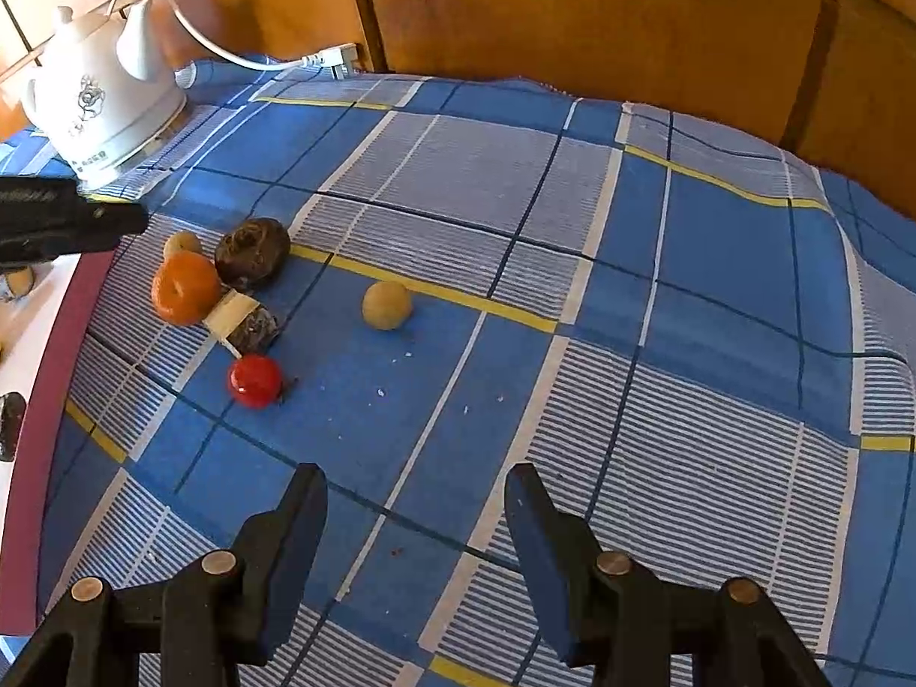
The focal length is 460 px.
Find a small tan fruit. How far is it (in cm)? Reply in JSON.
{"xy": [385, 302], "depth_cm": 21.7}
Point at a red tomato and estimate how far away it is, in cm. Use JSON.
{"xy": [256, 380], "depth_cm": 20.2}
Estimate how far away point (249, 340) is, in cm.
21.2
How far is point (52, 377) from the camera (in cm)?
22.0
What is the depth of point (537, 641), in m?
0.144
